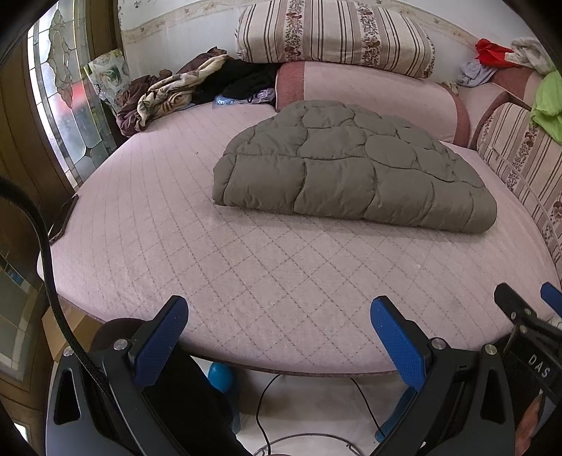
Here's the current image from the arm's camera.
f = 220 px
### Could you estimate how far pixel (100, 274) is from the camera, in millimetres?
It's roughly 257 millimetres from the lens.

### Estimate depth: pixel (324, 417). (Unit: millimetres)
Approximately 435 millimetres.

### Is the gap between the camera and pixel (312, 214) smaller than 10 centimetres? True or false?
false

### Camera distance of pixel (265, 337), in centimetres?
It's 22.3 centimetres away.

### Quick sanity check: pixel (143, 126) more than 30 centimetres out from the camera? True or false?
true

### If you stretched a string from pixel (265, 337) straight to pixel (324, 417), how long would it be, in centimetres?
Estimated: 46.9 centimetres.

